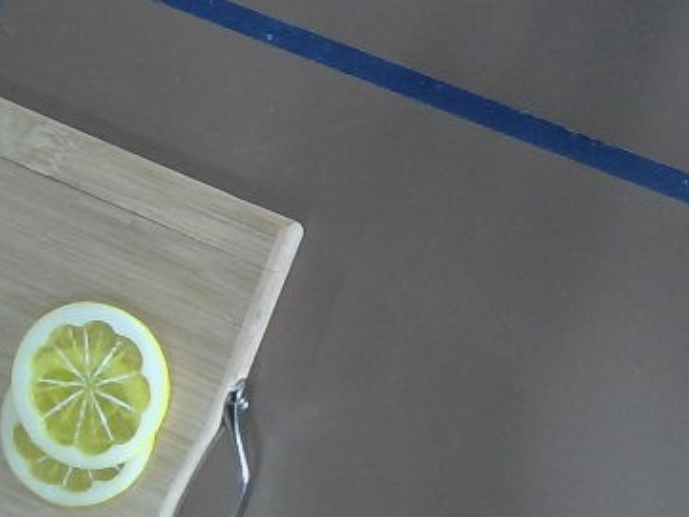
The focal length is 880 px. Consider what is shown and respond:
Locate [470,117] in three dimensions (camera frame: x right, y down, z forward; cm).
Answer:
(4.6, -5.1, 31.7)

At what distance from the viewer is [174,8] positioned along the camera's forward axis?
1.117 ft

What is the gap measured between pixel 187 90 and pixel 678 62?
0.182 m

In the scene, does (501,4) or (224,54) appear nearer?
(501,4)

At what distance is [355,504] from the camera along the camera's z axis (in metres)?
0.333

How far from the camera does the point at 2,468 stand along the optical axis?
1.127 ft

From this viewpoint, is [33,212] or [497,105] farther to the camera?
[33,212]

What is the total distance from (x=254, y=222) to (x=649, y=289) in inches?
5.64

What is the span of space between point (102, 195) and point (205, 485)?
4.51 inches

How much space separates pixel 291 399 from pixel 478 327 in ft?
0.248

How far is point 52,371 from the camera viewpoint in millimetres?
331

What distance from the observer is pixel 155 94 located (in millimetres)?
344

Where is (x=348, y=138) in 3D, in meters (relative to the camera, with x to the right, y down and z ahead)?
(0.001, -0.045, 0.327)

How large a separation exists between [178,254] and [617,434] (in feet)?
0.559

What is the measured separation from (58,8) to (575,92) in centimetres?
20.1

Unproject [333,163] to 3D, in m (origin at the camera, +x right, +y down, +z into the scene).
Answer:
(-0.004, -0.036, 0.329)

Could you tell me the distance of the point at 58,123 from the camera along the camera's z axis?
0.337 meters

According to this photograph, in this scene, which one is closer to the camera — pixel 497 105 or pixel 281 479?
pixel 497 105

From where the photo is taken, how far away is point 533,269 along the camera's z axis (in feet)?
1.031

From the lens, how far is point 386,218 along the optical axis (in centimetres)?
32.5

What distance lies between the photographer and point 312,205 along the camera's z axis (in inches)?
13.05
